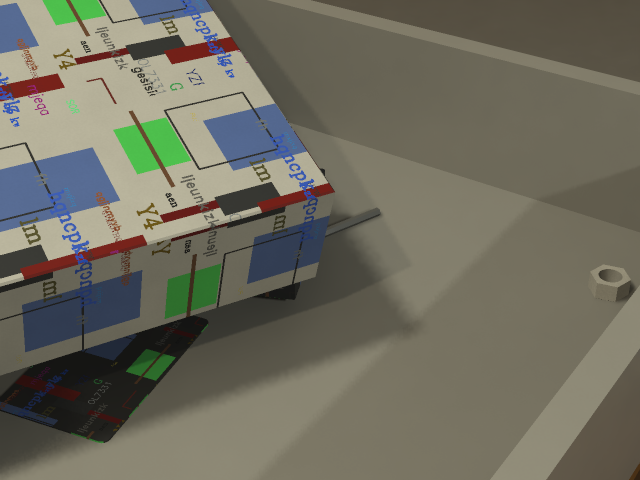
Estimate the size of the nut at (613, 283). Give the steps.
Physical size ≈ 1.8 cm
Opposite edges: (589, 279), (629, 287)
Size in the image = sqrt((629 - 589)^2 + (287 - 279)^2) = 41 px
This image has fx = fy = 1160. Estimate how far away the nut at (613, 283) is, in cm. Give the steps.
Distance from the camera = focal length * physical size / size in the image = 1160 * 1.8 / 41 = 50.9 cm
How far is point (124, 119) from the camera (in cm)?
46.3
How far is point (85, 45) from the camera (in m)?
0.49
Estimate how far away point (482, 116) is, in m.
0.59
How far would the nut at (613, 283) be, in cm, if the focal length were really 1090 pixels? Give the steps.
Distance from the camera = focal length * physical size / size in the image = 1090 * 1.8 / 41 = 47.9 cm
